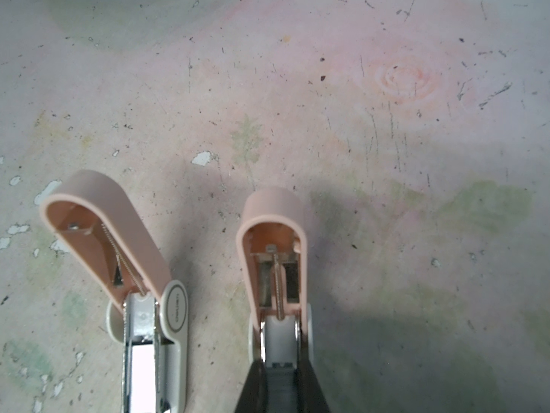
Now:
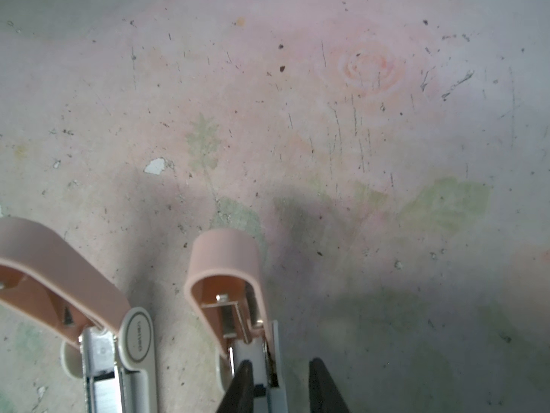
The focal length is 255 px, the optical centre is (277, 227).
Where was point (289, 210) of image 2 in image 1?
[324, 203]
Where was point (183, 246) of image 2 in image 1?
[222, 231]
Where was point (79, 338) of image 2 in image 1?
[124, 302]
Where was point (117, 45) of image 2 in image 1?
[177, 56]
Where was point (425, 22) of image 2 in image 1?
[461, 39]
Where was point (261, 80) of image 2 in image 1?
[302, 87]
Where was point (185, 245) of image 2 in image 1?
[223, 230]
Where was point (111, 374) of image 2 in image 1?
[148, 341]
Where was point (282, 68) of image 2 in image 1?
[322, 77]
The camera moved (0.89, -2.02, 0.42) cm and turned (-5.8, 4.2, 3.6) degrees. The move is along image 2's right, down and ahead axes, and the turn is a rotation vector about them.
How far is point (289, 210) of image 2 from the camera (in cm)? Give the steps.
Same point in image 1: (324, 203)
Lens distortion: small
With the camera's turn undone = (324, 203) rotated by (5.8, -4.2, -3.6) degrees = (303, 175)
Shift in y = 175 - 210 = -35 px
Pixels from centre = 175 - 227 = -52 px
Depth = (focal length * move down - pixels from centre * move ahead) / shift = (255 * (-2.02) - (-52) * 0.42) / (-35) = (-515.1 - (-21.84)) / (-35) = -493.26 / (-35) = 14.1 cm
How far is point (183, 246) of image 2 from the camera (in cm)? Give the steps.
Same point in image 1: (222, 231)
Lens distortion: small
With the camera's turn undone = (222, 231) rotated by (5.8, -4.2, -3.6) degrees = (201, 209)
Shift in y = 209 - 246 = -37 px
Pixels from centre = 209 - 227 = -18 px
Depth = (focal length * move down - pixels from centre * move ahead) / shift = (255 * (-2.02) - (-18) * 0.42) / (-37) = (-515.1 - (-7.56)) / (-37) = -507.54 / (-37) = 13.7 cm
